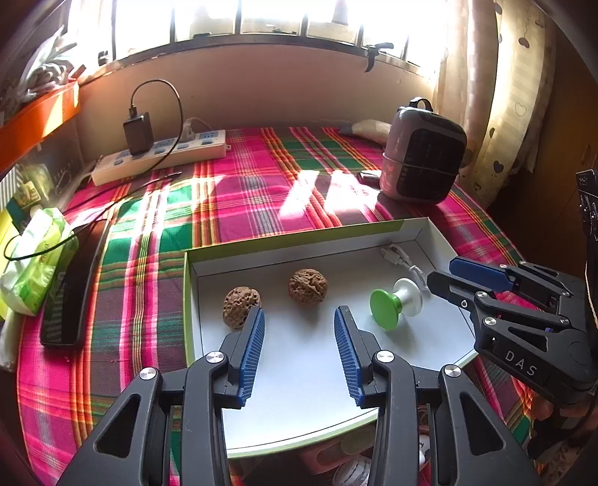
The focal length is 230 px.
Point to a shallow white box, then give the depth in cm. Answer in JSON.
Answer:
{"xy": [299, 374], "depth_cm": 14.5}

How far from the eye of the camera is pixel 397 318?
15.4 centimetres

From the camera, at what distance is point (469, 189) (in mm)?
722

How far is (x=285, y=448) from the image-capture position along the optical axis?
8.6 centimetres

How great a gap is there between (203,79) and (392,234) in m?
0.46

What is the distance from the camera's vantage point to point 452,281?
0.13 m

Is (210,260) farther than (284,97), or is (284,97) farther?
(284,97)

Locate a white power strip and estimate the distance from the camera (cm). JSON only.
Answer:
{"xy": [160, 153], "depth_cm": 29.3}

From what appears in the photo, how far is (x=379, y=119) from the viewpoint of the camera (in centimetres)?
50.8

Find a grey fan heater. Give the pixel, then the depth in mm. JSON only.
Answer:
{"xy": [421, 153], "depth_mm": 234}

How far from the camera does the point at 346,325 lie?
100 mm

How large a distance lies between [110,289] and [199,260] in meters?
0.11

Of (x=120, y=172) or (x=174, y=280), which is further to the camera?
(x=120, y=172)

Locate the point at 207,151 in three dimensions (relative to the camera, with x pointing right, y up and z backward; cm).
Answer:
(-14.3, 16.0, -31.7)

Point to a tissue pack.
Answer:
[34, 261]

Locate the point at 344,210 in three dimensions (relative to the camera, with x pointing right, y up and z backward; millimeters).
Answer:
(55, 52, -269)

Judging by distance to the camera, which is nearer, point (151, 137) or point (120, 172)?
point (120, 172)

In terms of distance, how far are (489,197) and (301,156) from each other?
829mm

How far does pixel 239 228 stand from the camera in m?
0.23

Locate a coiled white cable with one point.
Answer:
[402, 260]

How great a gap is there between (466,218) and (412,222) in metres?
0.18

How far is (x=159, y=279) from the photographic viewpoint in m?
0.18
